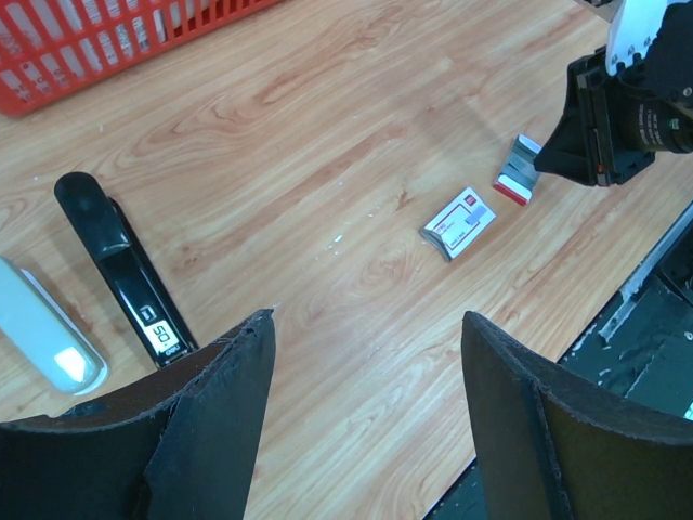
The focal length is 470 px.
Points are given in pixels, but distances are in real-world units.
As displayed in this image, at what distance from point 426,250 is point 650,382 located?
244 millimetres

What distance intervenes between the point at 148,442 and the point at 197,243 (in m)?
0.338

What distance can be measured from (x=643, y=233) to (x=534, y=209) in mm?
131

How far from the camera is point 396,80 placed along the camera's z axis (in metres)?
0.481

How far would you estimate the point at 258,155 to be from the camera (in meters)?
0.423

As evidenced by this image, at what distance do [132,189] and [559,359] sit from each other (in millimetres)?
398

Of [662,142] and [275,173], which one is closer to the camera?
[662,142]

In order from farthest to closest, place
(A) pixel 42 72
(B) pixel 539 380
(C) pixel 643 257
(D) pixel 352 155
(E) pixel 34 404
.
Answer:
1. (C) pixel 643 257
2. (D) pixel 352 155
3. (A) pixel 42 72
4. (E) pixel 34 404
5. (B) pixel 539 380

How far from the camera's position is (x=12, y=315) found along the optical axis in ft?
0.993

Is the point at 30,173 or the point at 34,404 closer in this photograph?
the point at 34,404

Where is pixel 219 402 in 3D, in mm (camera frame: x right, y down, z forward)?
(-25, 28, 93)

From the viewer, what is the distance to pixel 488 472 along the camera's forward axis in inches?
4.34

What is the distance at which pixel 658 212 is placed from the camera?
493mm

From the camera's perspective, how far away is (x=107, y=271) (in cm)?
32.0

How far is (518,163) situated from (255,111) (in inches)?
10.36

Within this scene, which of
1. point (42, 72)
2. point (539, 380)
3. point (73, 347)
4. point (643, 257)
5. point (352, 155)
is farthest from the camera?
point (643, 257)

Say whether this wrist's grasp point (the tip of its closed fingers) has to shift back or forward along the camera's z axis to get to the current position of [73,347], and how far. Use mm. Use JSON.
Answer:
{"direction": "forward", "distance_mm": 159}

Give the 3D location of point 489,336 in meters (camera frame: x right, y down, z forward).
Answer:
(0.036, 0.019, 0.116)

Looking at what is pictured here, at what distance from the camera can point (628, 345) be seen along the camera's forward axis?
429 millimetres

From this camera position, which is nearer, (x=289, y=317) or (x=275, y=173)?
(x=289, y=317)

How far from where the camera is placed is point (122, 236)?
324 millimetres

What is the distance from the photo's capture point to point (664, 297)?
1.496ft

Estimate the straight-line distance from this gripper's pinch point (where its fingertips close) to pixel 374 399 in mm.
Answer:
242

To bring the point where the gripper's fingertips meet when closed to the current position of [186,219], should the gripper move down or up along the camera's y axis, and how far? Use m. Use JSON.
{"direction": "up", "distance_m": 0.052}

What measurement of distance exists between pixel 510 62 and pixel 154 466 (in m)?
0.563

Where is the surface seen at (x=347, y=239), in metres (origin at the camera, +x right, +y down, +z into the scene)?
(0.001, -0.018, 0.413)

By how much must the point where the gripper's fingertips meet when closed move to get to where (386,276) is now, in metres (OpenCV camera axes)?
(0.028, -0.004, 0.259)
